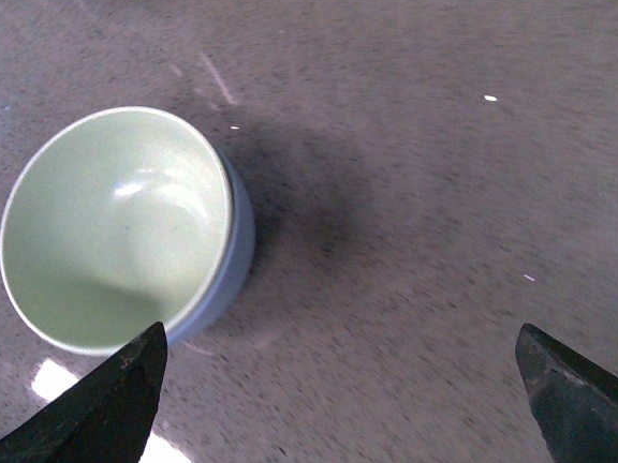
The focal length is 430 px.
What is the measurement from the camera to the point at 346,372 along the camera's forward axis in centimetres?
24.1

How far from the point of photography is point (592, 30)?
0.26 metres

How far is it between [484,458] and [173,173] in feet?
0.77

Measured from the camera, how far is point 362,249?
257 millimetres

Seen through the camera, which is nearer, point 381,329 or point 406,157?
point 381,329

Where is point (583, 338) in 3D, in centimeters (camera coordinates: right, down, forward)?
(13.8, 5.4, 21.6)

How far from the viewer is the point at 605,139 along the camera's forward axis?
23.8 cm

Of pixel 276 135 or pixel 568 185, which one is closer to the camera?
pixel 568 185

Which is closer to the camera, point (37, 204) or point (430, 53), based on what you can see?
point (37, 204)

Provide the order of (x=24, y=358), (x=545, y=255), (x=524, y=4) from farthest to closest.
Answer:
(x=24, y=358) → (x=524, y=4) → (x=545, y=255)

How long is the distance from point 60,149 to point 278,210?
0.13m

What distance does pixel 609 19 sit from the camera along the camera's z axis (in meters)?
0.26

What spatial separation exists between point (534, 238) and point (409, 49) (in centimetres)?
14.6

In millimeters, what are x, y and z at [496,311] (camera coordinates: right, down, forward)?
(100, 43, 229)

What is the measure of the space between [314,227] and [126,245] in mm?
122

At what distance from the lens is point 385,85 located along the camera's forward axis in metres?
0.28

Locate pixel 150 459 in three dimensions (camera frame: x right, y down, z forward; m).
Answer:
(-0.098, 0.141, 0.258)

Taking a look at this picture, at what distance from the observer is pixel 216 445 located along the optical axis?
0.817 feet

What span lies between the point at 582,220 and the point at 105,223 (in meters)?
0.28

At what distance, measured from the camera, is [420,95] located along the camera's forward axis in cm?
27.4

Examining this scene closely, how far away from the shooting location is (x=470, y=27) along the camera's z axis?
27.8cm

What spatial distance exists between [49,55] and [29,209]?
21.5cm

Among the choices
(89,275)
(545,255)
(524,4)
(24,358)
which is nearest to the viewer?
(545,255)
